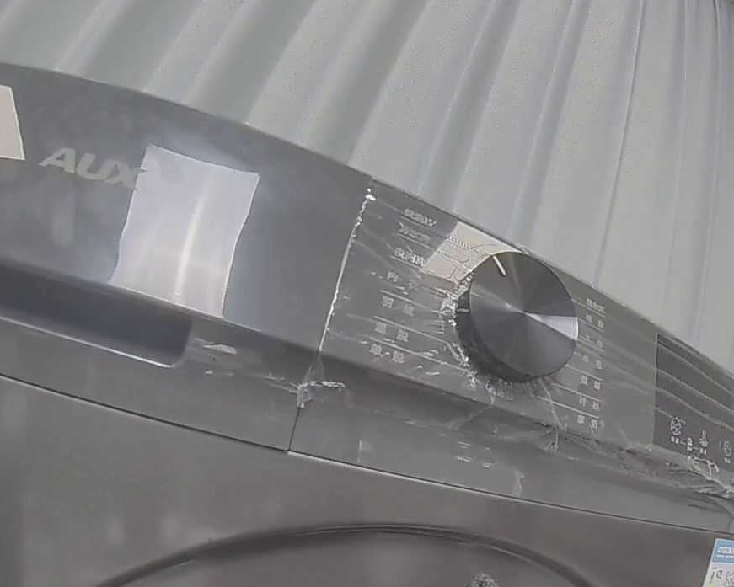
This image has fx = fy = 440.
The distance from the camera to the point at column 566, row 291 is 0.199 metres.
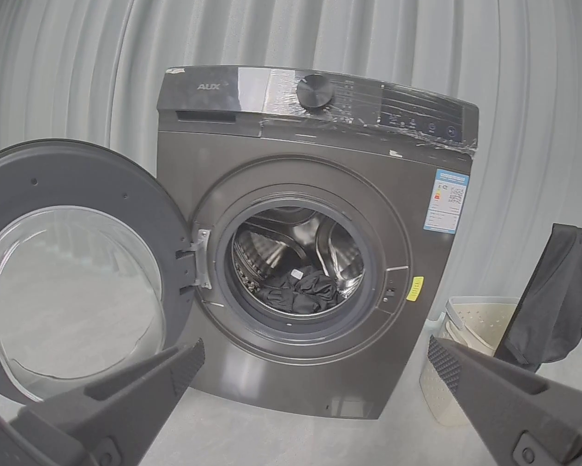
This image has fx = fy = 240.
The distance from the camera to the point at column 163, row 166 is 0.433 metres.
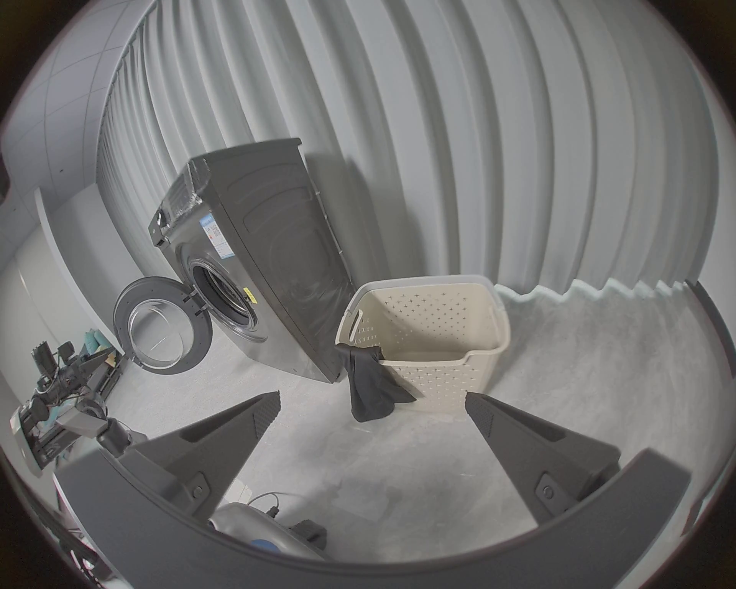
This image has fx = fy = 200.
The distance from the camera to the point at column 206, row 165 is 0.301 metres.
